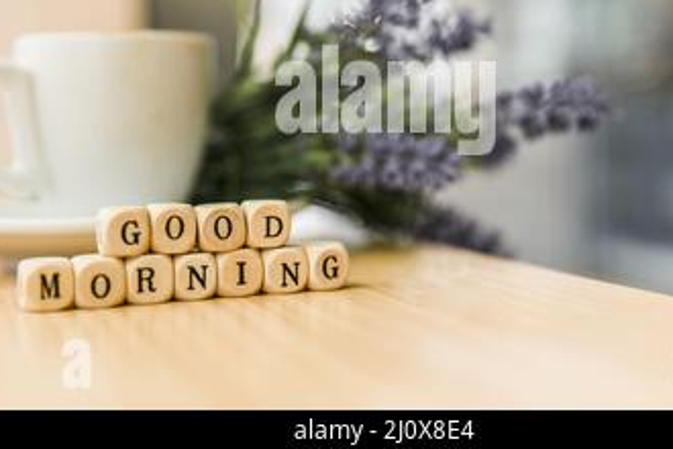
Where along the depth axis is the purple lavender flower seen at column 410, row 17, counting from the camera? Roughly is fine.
63 centimeters
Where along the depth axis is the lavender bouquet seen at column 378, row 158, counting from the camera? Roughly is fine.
66 centimeters
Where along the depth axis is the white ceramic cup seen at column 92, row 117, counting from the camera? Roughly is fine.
64 centimeters
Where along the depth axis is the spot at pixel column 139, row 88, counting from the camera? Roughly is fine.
64 centimeters
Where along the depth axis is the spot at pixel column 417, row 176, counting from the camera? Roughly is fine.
65 centimeters
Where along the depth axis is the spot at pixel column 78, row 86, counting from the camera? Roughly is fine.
64 centimeters
